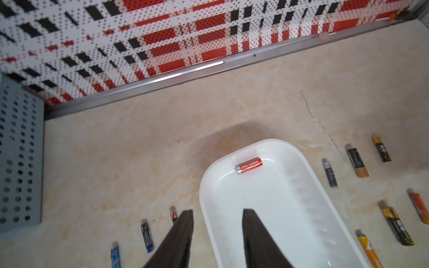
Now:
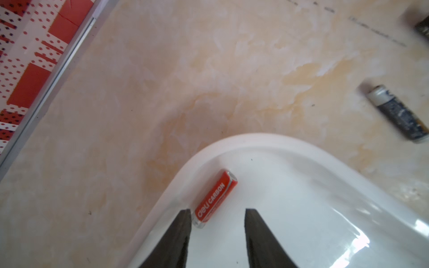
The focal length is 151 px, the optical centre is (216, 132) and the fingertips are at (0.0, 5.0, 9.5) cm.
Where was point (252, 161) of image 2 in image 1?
[270, 162]
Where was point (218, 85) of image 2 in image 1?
[270, 126]
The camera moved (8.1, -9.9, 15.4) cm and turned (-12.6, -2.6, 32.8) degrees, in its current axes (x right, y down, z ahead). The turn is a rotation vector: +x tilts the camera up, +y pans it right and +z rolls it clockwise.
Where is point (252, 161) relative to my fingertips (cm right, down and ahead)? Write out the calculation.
In image 1: (270, 162)
Lens distortion: small
Without the rotation = (270, 162) rotated by (12.6, 2.6, -32.8) degrees = (276, 94)
Disparity in y = 94 - 161 = -67 px
Pixels from centre = 94 - 132 = -38 px
Depth = (focal length × move down - pixels from centre × move ahead) / disparity = (151 × (-9.9) - (-38) × 15.4) / (-67) = (-1494.9 - (-585.2)) / (-67) = -909.7 / (-67) = 13.6 cm
Right of the camera ≈ 3.2 cm
Down from the camera ≈ 2.4 cm
From the fingertips = (right, down, depth) - fingertips = (3.2, 2.4, 13.6) - (0.0, 5.0, 9.5) = (3.2, -2.6, 4.1) cm
Between the fingers? no
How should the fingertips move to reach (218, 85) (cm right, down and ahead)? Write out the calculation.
In image 1: (270, 126)
Lens distortion: small
Without the rotation = (270, 126) rotated by (12.6, 2.6, -32.8) degrees = (258, 60)
Disparity in x = 258 - 218 = 40 px
Pixels from centre = 258 - 216 = 42 px
Depth = (focal length × move right - pixels from centre × move ahead) / disparity = (151 × 8.1 - 42 × 15.4) / 40 = (1223.1 - 646.8) / 40 = 576.3 / 40 = 14.4 cm
Right of the camera ≈ 0.2 cm
Down from the camera ≈ -4.2 cm
From the fingertips = (right, down, depth) - fingertips = (0.2, -4.2, 14.4) - (0.0, 5.0, 9.5) = (0.2, -9.2, 4.9) cm
Between the fingers? no
